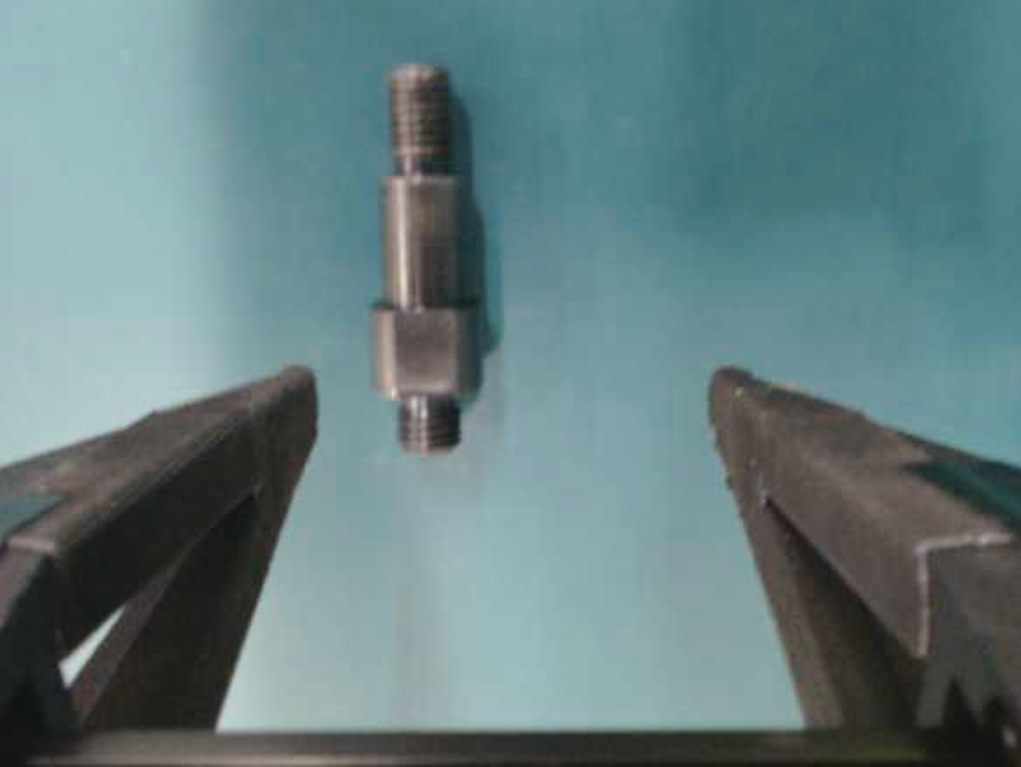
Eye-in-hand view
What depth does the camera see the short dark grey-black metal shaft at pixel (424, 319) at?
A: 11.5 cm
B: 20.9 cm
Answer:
B
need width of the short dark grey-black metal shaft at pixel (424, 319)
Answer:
1.6 cm.
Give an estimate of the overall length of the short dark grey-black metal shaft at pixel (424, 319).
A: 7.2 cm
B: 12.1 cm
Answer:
A
